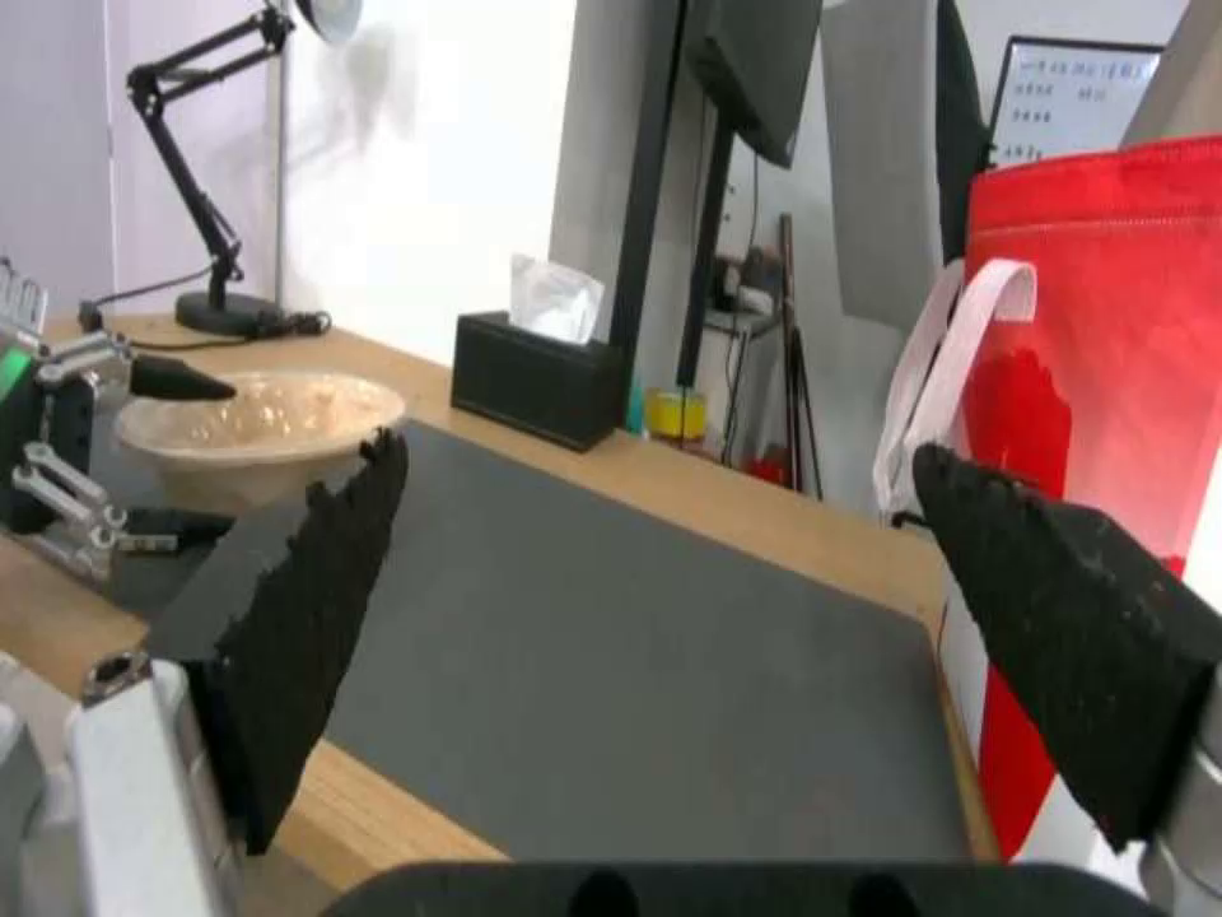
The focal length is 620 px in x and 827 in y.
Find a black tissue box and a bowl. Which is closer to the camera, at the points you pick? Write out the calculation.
Black tissue box: pixel (554, 390), depth ~ 79.4 cm
Bowl: pixel (243, 454), depth ~ 40.2 cm
Compare the depths: 40.2 < 79.4
Closer: bowl
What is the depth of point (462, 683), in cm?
39.7
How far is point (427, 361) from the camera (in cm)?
101.5
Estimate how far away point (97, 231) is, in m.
1.284
